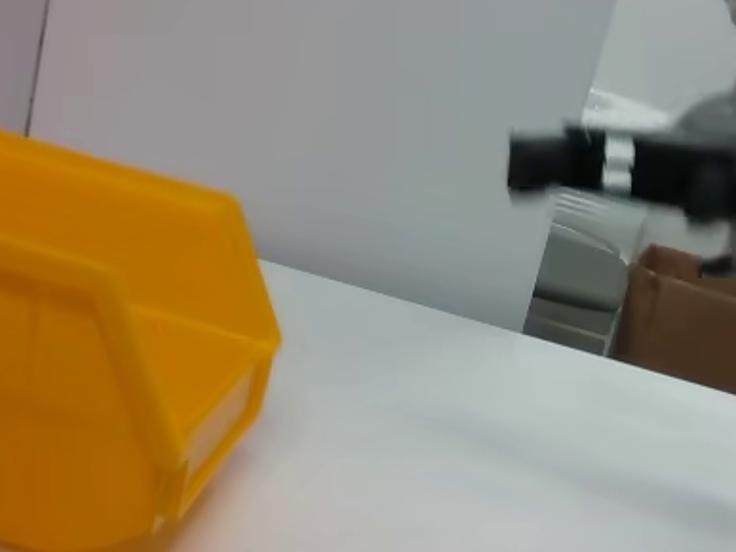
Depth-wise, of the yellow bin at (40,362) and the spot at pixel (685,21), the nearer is the yellow bin at (40,362).
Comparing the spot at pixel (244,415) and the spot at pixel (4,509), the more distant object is the spot at pixel (244,415).
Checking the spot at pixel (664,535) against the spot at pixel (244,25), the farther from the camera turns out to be the spot at pixel (244,25).
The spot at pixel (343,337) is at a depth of 29.6 in.
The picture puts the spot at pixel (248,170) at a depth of 35.4 in.
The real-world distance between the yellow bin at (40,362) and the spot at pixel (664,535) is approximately 12.8 in.
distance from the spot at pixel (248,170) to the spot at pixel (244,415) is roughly 16.0 in
